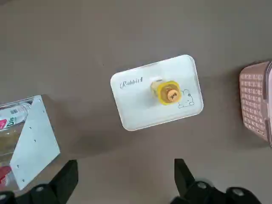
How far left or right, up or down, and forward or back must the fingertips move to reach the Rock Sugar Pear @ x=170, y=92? 8.6cm right / 5.2cm up / 23.7cm forward
